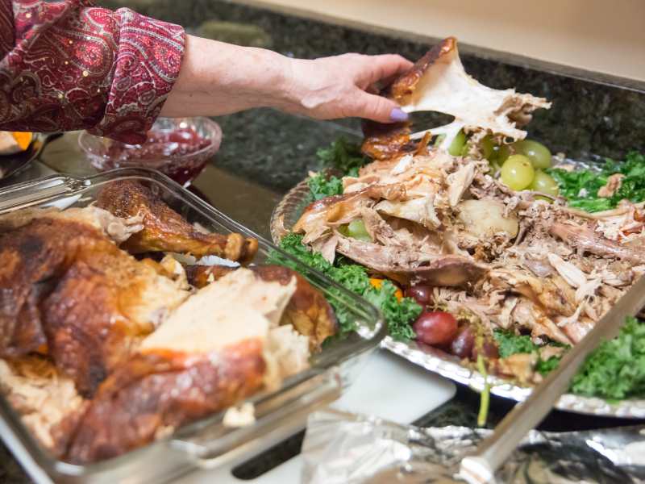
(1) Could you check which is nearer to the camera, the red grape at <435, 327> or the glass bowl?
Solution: the red grape
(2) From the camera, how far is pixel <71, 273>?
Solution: 0.612 metres
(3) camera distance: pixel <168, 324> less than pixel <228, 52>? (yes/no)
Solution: yes
